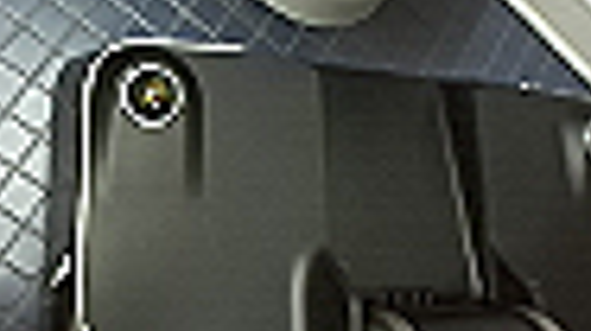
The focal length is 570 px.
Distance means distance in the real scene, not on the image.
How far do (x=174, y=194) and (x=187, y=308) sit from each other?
3.86 inches

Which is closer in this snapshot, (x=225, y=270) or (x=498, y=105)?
(x=225, y=270)

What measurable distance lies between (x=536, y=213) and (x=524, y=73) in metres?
0.504

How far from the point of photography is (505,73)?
1.069 meters

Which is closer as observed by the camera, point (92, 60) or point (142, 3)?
point (92, 60)

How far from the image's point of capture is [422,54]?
0.995 m

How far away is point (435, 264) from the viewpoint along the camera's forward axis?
0.621 m

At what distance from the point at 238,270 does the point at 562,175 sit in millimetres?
413

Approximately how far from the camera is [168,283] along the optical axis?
0.465 meters

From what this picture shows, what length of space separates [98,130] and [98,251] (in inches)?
4.03

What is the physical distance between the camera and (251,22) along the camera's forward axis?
0.861 metres

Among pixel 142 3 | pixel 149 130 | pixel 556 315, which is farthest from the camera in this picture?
pixel 142 3

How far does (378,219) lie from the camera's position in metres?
0.607

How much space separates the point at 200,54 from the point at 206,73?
0.060 ft

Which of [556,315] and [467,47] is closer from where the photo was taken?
[556,315]

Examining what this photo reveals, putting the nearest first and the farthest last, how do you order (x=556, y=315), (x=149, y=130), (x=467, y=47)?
1. (x=149, y=130)
2. (x=556, y=315)
3. (x=467, y=47)

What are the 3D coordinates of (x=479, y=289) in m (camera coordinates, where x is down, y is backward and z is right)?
(0.133, -0.630, 0.194)

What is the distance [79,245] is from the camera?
443 millimetres

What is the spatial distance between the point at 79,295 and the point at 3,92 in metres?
0.392

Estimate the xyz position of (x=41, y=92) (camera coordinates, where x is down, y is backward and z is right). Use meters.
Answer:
(-0.097, -0.719, -0.336)

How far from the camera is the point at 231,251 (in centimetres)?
49.6

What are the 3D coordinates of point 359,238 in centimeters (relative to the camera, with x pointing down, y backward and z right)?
(7.5, -59.0, 6.3)

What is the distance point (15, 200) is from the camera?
2.274ft
